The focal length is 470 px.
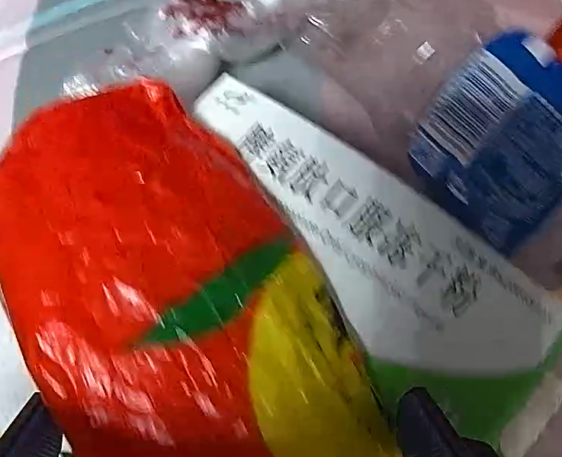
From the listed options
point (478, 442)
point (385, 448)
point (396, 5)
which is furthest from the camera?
point (396, 5)

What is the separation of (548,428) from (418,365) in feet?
0.215

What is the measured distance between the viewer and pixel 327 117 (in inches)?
7.25

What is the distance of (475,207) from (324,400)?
0.067m

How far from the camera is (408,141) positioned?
0.137 metres

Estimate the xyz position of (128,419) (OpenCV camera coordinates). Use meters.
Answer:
(-0.035, 0.045, 0.099)

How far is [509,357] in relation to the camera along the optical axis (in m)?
0.116

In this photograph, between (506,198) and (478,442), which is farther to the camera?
(506,198)

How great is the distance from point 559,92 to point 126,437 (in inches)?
5.57

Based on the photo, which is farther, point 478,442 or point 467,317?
point 467,317

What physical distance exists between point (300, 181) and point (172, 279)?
0.053 metres

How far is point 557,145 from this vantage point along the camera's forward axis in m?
0.105

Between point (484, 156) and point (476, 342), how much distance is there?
5.0 centimetres

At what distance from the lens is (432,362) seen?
0.393 feet

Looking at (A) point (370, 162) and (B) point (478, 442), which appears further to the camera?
(A) point (370, 162)

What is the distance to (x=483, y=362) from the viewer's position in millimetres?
117

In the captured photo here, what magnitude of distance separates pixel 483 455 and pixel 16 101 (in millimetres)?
259

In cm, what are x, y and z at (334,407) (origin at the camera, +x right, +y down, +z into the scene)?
(1.3, 4.2, 10.6)

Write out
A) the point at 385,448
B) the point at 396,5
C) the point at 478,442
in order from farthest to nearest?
1. the point at 396,5
2. the point at 385,448
3. the point at 478,442

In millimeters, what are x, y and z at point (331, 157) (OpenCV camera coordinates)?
(16, -22, 144)

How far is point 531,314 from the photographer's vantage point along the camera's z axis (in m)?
0.119

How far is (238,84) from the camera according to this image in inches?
6.27

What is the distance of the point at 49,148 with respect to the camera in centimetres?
12.6
